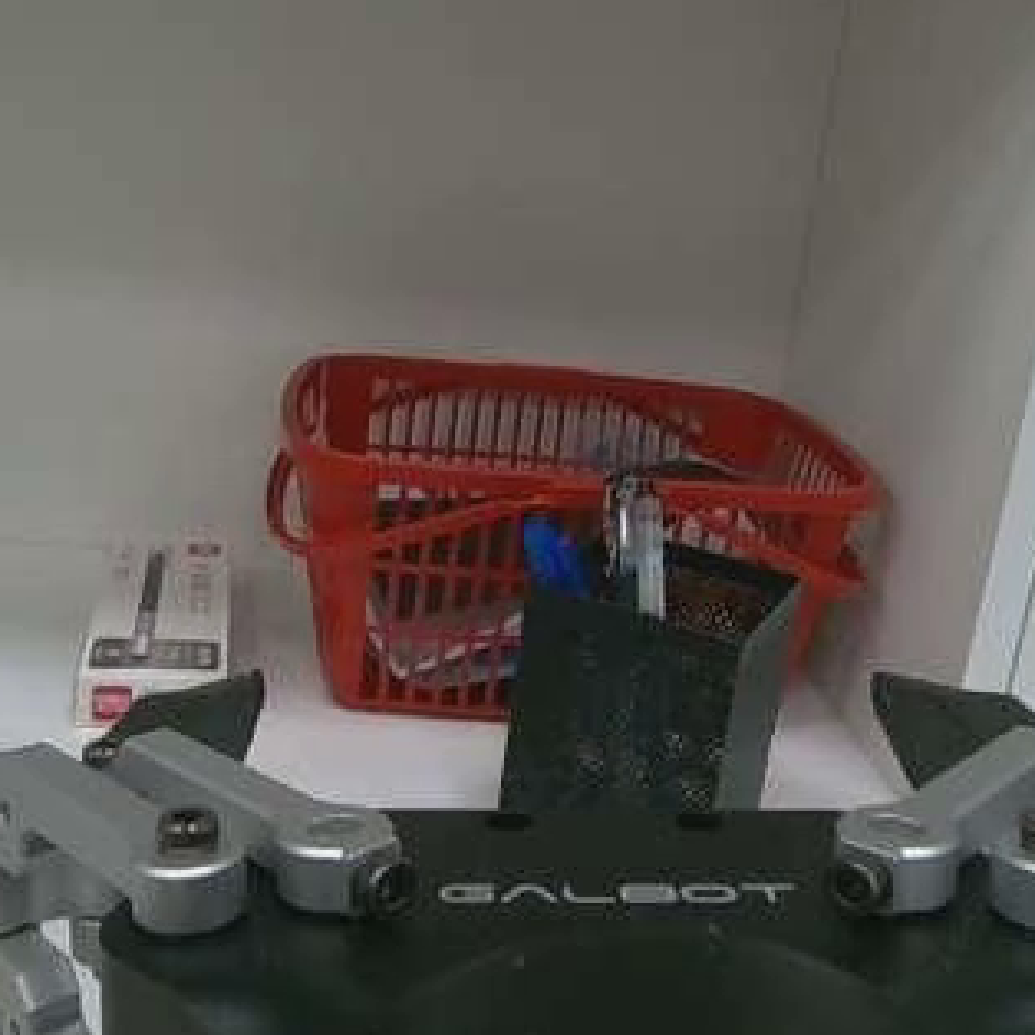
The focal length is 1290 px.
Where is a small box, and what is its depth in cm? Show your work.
Location: (163, 621)
Opposite edges: (87, 632), (229, 632)
Span in the image = 229 - 87 = 142 px
Real span: about 5.7 cm
Distance = focal length * real span / span in the image = 1290 * 5.7 / 142 = 51.8 cm
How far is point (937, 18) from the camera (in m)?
0.541
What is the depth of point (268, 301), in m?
0.641
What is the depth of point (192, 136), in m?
0.615
